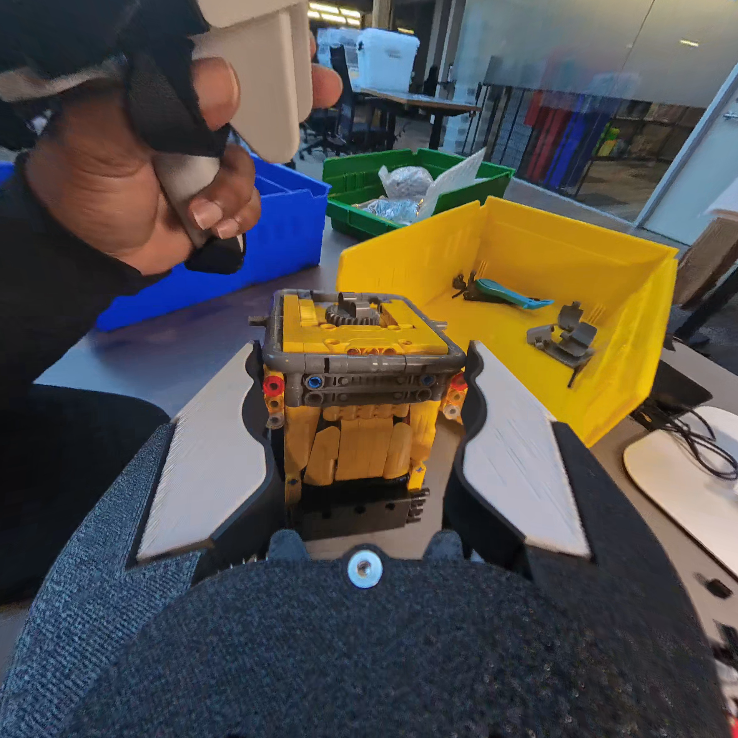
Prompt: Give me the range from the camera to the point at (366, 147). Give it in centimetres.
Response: 300.3 centimetres

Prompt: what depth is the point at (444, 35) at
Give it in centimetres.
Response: 473.5 centimetres

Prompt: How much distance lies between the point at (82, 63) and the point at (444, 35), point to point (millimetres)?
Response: 6938 millimetres

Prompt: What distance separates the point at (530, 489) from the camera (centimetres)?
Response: 6.9 centimetres

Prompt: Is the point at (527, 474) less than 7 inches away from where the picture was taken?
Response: yes

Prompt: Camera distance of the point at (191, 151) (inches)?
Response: 4.7 inches

